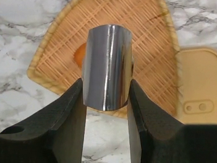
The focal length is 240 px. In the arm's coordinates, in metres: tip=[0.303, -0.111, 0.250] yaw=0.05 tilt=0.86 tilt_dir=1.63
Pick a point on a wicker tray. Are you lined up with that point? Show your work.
Wicker tray: at (135, 13)
Going straight down, the gripper lands at: (107, 83)
Error right in the picture ~ 0.029 m
Error up in the picture ~ 0.077 m
Picture right, in the arm's axes = (cos(yaw), sin(yaw)) = (cos(0.05), sin(0.05)) = (0.999, 0.050)
Picture up, in the arm's axes = (-sin(yaw), cos(yaw)) = (-0.050, 0.999)
Move = error right * picture right + error up * picture up = 0.029 * (0.999, 0.050) + 0.077 * (-0.050, 0.999) = (0.025, 0.078) m
Goal = tip + move = (0.303, -0.111) + (0.025, 0.078) = (0.328, -0.033) m
Distance to move = sqrt(0.025**2 + 0.078**2) = 0.082 m
Lined up (within 0.02 m)? 0.082 >= 0.02, so no
